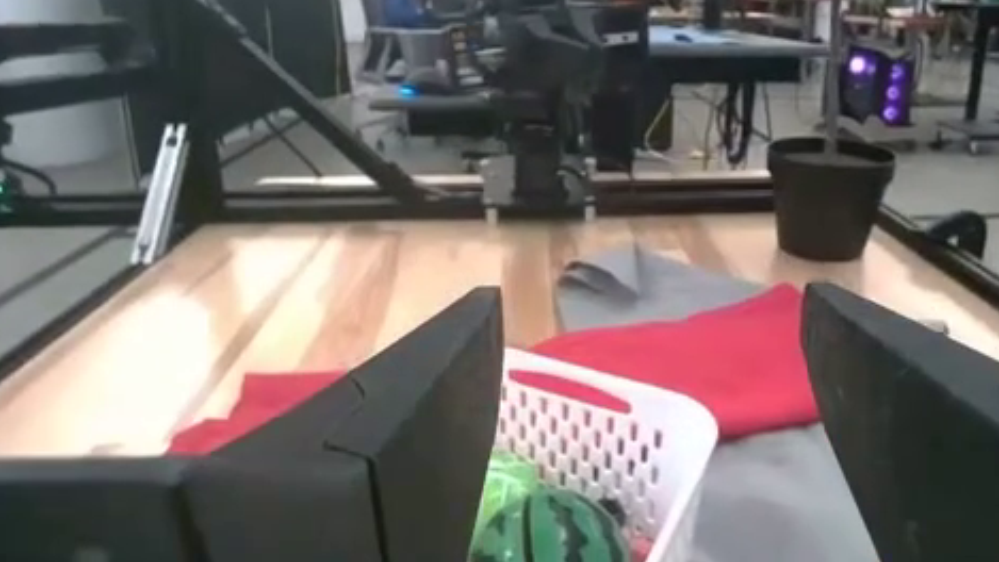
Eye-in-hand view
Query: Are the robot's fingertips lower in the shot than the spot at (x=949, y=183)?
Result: Yes.
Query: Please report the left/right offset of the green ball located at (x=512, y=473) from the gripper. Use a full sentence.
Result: Measured left/right from the fingertips, the green ball located at (x=512, y=473) sits 4.2 cm left.
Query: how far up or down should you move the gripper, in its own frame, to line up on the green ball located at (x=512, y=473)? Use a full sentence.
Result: For the arm to point straight at the green ball located at (x=512, y=473), its up/down shift in the tool frame is 15.1 cm down.
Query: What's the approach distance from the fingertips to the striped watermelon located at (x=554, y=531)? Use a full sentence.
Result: The fingertips would draw level with the striped watermelon located at (x=554, y=531) after a forward move of 9.4 cm.
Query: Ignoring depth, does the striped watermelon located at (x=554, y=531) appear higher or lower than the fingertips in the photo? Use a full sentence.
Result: The striped watermelon located at (x=554, y=531) is lower in the photo.
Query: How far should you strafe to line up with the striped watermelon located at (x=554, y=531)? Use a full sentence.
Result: Lining my fingers up with the striped watermelon located at (x=554, y=531) takes a sideways move of 2.3 cm left.
